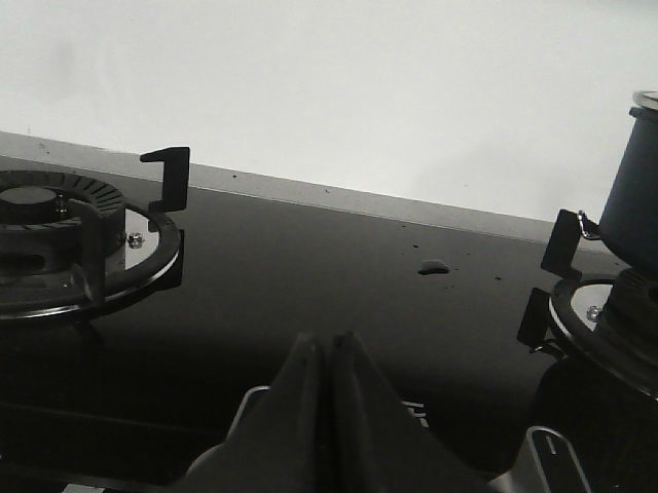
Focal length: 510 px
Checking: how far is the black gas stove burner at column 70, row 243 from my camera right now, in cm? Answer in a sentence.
The depth is 28.6 centimetres.
